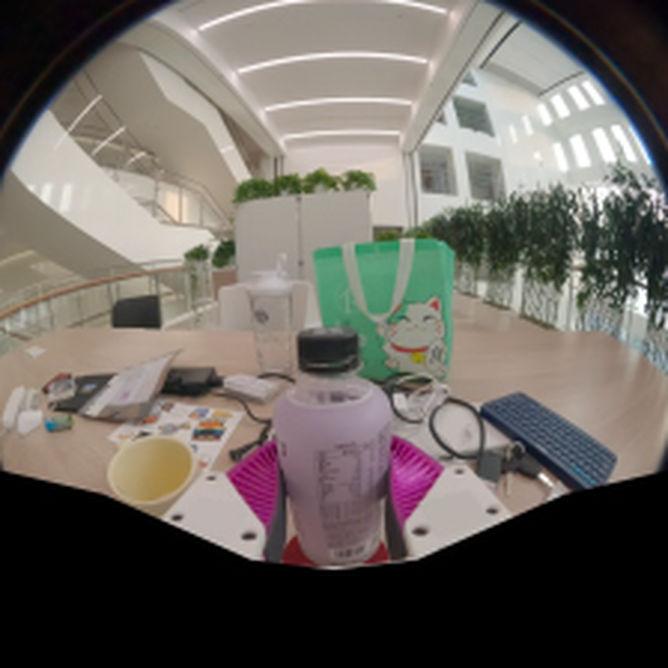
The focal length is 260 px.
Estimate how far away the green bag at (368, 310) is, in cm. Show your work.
Real size ~ 24.1 cm
Opposite edges: (320, 310), (451, 310)
Size in pixels = 451 - 320 = 131 px
Distance = focal length * real size / size in pixels = 260 * 24.1 / 131 = 47.8 cm
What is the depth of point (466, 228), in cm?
340.5
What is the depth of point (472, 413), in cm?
36.1
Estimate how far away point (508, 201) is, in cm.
234.0
